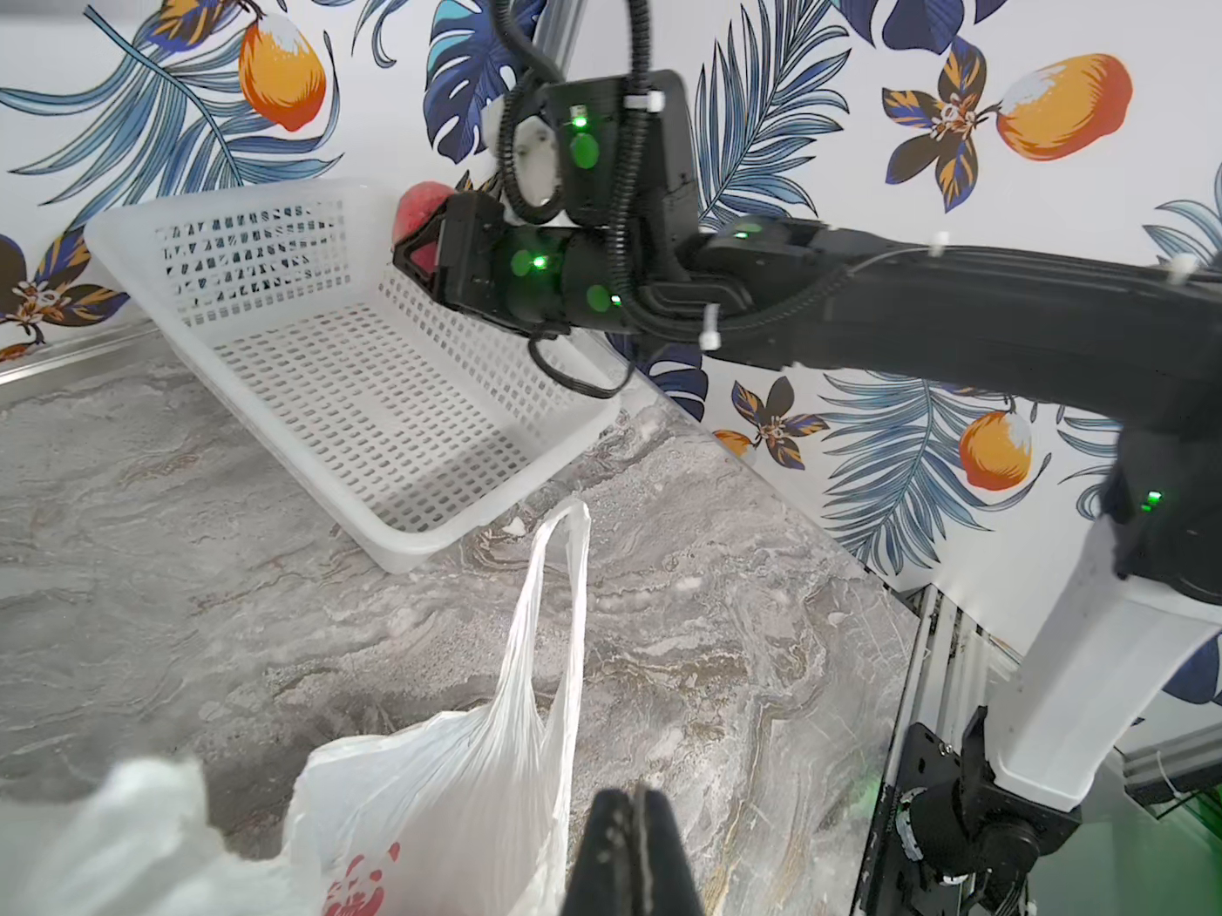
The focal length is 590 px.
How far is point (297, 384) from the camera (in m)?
0.524
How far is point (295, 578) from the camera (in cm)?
42.9
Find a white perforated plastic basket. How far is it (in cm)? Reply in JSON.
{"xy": [402, 404], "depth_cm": 56.0}
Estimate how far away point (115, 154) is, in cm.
41.7
